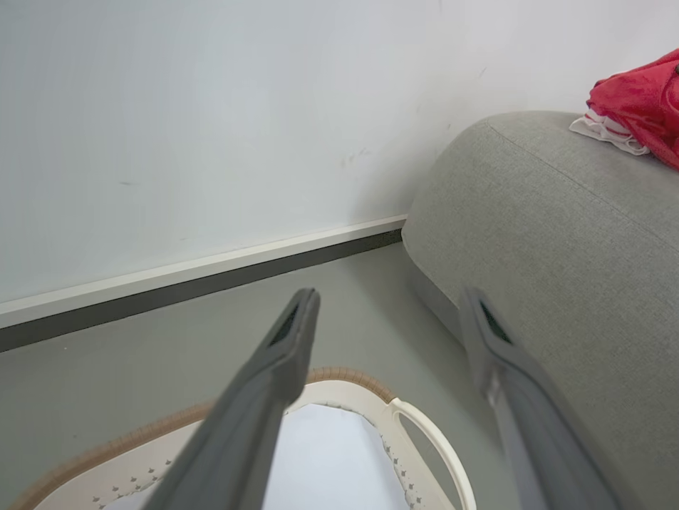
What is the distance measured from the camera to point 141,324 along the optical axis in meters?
0.492

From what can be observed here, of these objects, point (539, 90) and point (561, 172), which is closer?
point (561, 172)

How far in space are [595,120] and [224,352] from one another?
56.5 centimetres

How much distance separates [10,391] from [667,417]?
0.678 meters

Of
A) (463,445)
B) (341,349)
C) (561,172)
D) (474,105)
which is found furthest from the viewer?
(474,105)

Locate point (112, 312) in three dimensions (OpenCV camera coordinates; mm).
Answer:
(-291, 75, 480)

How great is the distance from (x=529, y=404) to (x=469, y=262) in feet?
1.349

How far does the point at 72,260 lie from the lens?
0.416 metres

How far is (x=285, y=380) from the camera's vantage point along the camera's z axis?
0.082m

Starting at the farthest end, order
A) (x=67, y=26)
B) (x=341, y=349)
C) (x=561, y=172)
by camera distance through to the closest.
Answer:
(x=341, y=349), (x=561, y=172), (x=67, y=26)

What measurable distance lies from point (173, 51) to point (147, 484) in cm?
37.1

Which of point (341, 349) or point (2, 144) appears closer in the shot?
point (2, 144)

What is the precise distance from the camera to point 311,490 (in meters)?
0.302

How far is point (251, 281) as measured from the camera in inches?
23.02

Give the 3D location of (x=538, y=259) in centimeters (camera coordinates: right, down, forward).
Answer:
(22.5, 0.4, 37.0)

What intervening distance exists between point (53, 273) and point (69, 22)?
258 millimetres

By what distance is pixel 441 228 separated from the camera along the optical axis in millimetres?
482

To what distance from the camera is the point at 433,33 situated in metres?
0.466

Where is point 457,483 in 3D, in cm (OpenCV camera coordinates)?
(9.3, 18.0, 25.6)

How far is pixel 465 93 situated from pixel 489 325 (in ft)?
1.958

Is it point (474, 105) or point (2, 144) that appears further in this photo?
point (474, 105)

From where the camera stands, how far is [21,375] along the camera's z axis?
16.25 inches

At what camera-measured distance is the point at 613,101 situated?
369 millimetres
